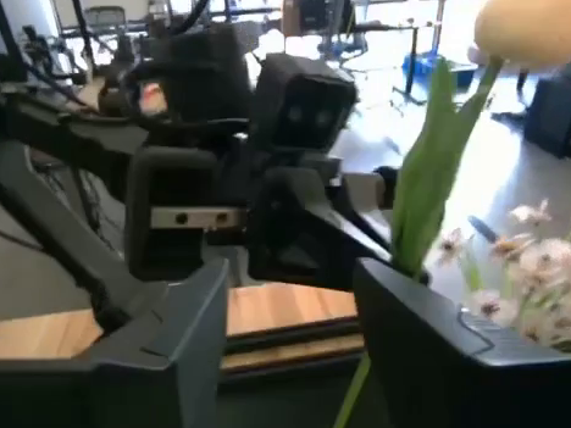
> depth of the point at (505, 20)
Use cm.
12.0 centimetres or so.
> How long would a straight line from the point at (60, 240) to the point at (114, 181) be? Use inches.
My estimate is 6.0 inches.
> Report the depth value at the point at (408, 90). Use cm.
About 463.7 centimetres.
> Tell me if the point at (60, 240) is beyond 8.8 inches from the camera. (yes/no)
yes
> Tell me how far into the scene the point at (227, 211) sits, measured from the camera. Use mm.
Depth: 198 millimetres.
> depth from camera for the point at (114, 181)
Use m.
0.318 metres, roughly.
